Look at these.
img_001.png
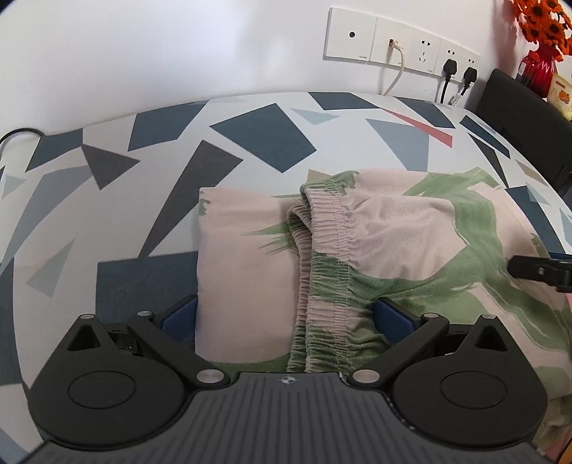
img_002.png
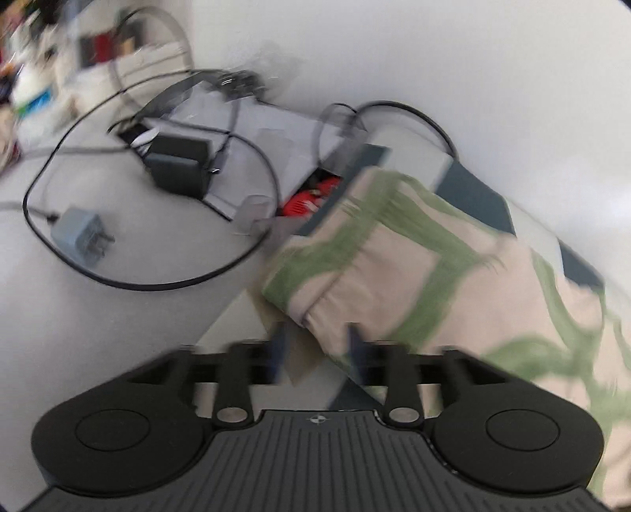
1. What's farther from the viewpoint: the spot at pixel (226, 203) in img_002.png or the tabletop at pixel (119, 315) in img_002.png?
The spot at pixel (226, 203) in img_002.png
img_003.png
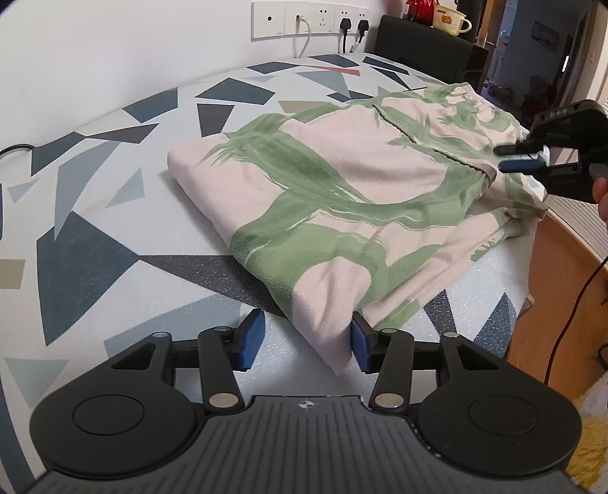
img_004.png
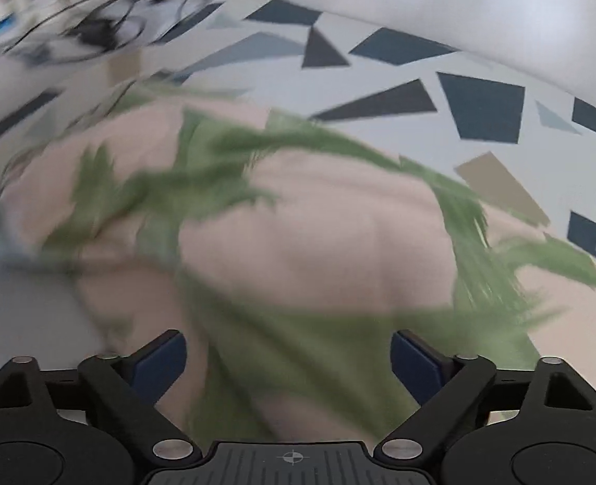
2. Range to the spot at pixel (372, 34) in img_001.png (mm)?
~341 mm
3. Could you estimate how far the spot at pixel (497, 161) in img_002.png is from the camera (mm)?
~285 mm
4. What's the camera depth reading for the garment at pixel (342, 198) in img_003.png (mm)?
~213 mm
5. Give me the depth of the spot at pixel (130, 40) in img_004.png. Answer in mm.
~477 mm
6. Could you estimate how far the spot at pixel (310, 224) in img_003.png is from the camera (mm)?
~191 mm
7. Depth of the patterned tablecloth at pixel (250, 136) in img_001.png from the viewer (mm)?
~286 mm
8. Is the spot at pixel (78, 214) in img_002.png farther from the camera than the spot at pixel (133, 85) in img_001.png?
No
